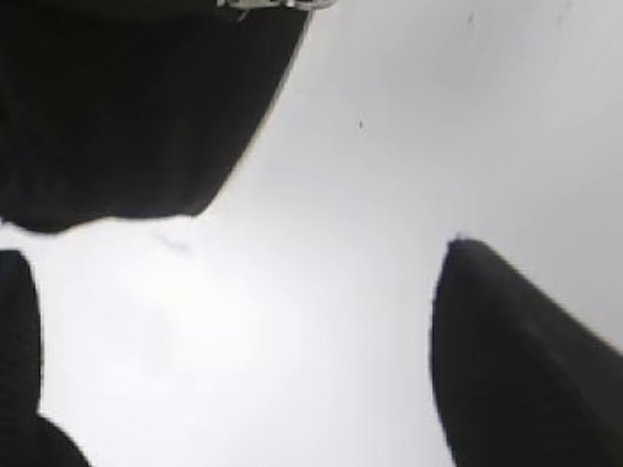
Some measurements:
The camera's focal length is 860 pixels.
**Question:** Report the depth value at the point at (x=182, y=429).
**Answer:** about 36.6 cm

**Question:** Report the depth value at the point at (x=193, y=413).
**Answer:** about 36.4 cm

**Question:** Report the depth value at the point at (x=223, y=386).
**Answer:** about 36.1 cm

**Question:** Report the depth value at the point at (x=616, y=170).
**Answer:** about 33.1 cm

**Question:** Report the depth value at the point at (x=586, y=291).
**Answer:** about 34.2 cm

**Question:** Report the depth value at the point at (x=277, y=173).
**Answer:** about 33.9 cm

